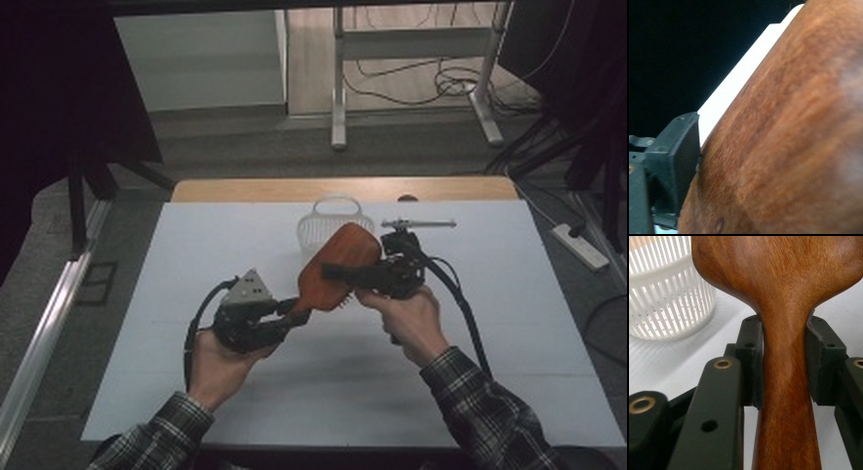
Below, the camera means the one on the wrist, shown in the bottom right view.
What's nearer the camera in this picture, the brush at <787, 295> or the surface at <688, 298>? the brush at <787, 295>
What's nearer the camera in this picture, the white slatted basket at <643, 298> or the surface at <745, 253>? the surface at <745, 253>
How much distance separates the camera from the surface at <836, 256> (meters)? 0.098 m
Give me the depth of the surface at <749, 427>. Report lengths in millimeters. 203 mm
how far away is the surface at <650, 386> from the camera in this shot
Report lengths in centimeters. 22.7 cm
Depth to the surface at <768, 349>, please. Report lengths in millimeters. 96 mm
